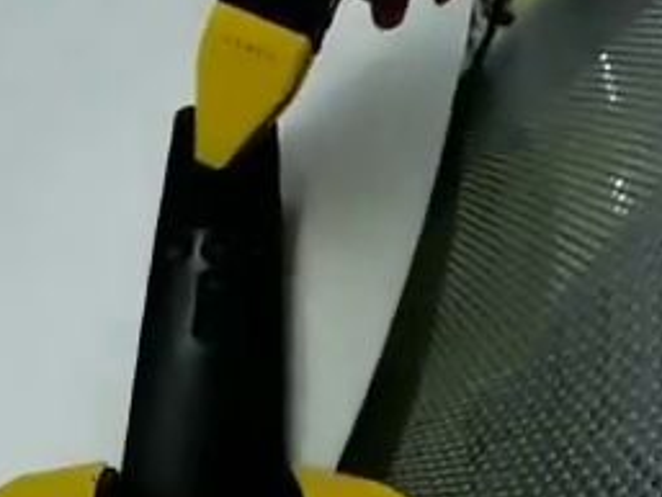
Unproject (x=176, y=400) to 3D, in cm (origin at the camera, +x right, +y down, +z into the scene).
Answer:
(-3.1, 3.3, 10.9)

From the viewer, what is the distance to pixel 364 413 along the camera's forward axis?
145 mm

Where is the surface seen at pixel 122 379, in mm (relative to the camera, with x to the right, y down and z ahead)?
(-55, 37, 137)

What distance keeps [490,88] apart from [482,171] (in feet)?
0.151

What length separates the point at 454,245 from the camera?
18.6 cm

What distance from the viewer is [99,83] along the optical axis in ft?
0.677

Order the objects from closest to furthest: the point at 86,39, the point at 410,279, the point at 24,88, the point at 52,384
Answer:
the point at 52,384 → the point at 410,279 → the point at 24,88 → the point at 86,39

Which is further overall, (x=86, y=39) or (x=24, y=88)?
(x=86, y=39)

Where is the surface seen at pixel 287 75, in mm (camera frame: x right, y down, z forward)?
(-10, -44, 136)

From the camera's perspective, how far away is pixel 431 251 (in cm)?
18.3

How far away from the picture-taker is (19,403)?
0.126 m

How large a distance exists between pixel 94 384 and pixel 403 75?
0.179 metres

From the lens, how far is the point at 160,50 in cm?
22.6

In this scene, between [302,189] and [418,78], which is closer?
[302,189]

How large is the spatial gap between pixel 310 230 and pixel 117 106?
9.5 cm

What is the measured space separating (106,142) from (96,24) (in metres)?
0.091

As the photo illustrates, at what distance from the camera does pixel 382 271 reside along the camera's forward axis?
0.170m

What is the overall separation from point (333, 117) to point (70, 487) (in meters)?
0.165

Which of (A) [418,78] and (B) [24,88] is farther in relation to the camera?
(A) [418,78]

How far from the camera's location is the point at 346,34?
0.818ft

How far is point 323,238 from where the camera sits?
17.5 cm

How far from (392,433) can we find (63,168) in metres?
0.142

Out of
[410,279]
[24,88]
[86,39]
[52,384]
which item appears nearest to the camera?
[52,384]
